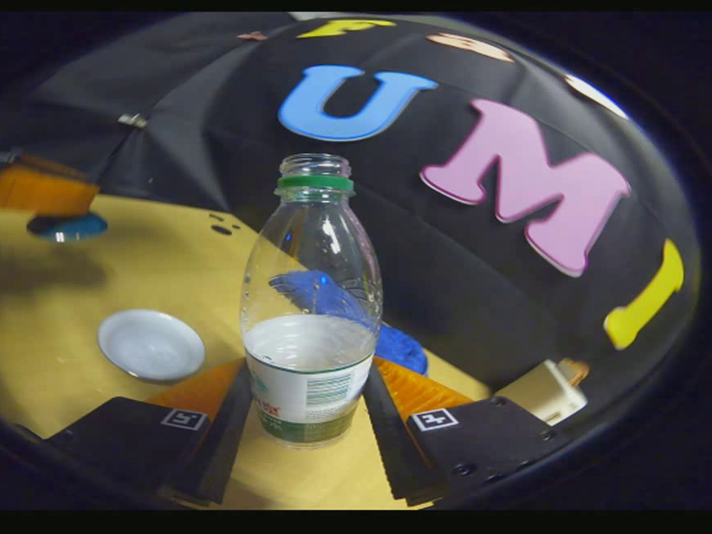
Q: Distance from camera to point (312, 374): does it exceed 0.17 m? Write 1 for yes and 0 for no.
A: 0
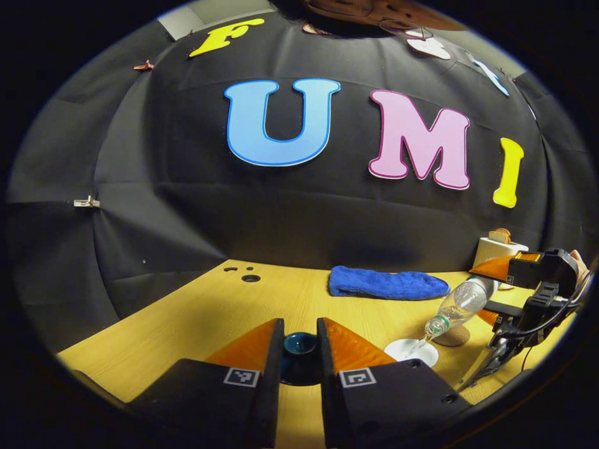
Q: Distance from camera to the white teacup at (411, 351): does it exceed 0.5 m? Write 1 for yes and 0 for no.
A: 0
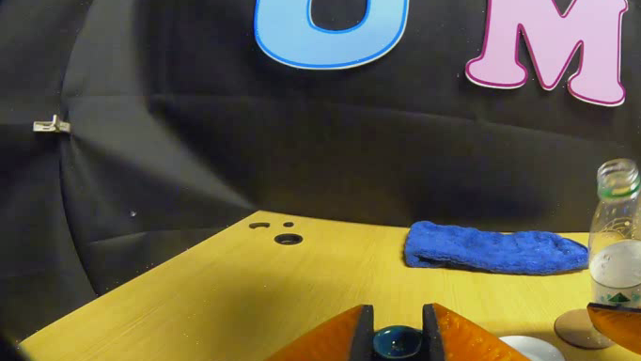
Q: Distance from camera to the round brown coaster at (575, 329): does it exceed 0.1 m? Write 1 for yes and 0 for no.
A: 1
